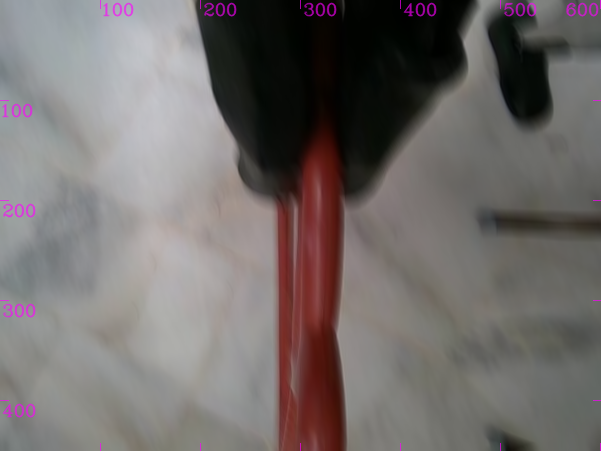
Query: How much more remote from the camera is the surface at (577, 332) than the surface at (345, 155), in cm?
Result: 56.6
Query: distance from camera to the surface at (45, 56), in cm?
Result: 62.6
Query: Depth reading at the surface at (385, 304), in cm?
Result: 63.7
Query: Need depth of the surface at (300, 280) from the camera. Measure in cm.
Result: 7.0
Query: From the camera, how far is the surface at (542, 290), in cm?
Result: 63.3
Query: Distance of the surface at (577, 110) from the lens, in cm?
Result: 61.1
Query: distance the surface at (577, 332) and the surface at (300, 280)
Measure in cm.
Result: 76.2
